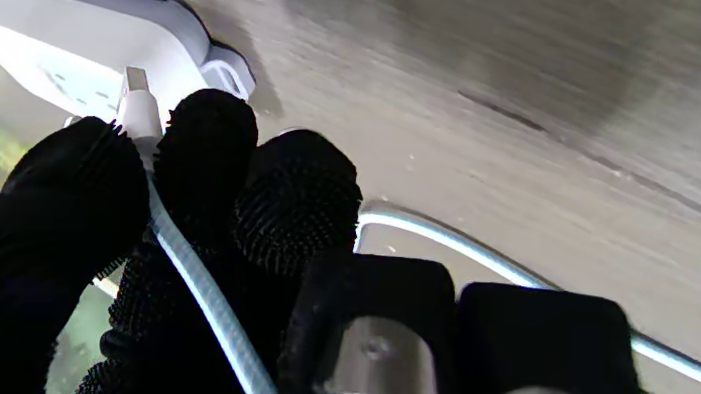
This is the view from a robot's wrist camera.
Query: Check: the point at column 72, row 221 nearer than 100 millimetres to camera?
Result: Yes
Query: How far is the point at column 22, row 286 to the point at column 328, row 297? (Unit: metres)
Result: 0.038
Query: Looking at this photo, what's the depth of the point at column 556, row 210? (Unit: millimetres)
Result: 138
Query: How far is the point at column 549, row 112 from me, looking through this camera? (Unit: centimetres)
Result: 11.0
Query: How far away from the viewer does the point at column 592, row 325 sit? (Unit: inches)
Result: 2.8
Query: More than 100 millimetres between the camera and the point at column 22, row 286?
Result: No
